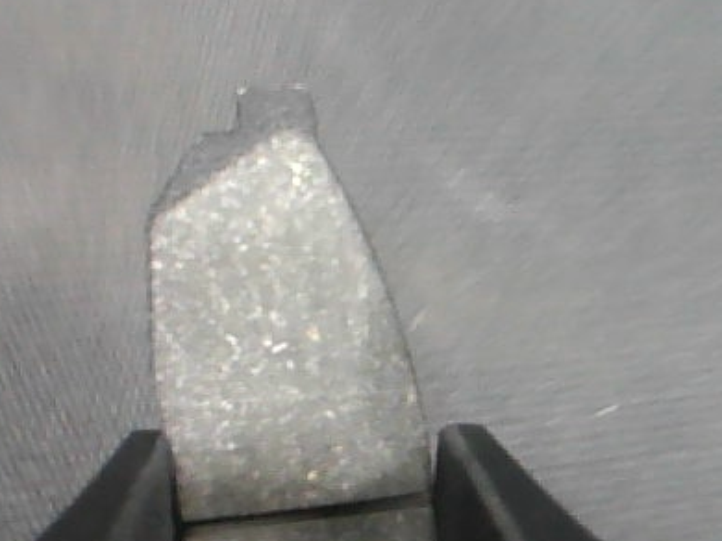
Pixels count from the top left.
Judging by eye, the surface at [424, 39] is 186 mm from the camera.
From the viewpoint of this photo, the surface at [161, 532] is 102 mm away.
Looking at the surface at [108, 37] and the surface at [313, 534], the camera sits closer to the surface at [313, 534].
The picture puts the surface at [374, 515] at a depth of 112 mm.
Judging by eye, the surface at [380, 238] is 178 mm from the camera.
